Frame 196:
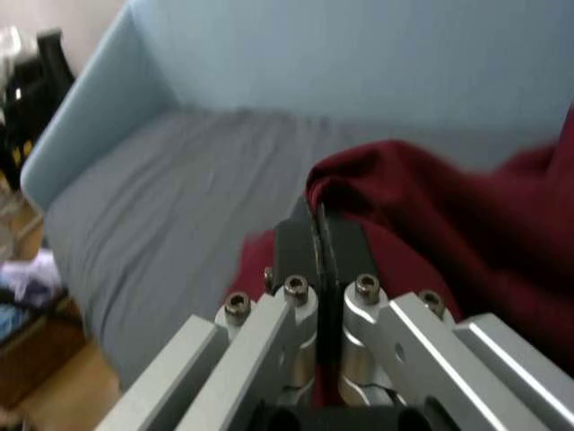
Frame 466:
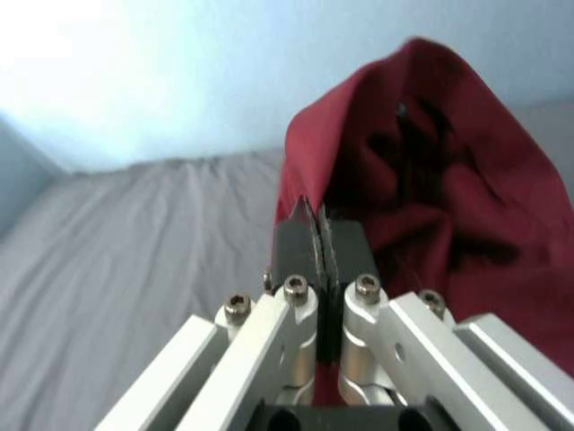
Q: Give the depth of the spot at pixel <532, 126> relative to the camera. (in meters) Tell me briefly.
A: It's 0.382 metres away.
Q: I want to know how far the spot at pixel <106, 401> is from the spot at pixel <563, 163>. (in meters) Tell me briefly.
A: ~0.593 metres
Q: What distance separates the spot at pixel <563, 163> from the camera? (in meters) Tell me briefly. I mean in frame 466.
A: 0.330 metres.
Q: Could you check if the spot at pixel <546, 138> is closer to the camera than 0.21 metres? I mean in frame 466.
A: No
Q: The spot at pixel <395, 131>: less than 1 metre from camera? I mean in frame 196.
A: Yes
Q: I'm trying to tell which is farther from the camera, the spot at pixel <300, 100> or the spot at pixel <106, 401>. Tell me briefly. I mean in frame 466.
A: The spot at pixel <300, 100> is further.
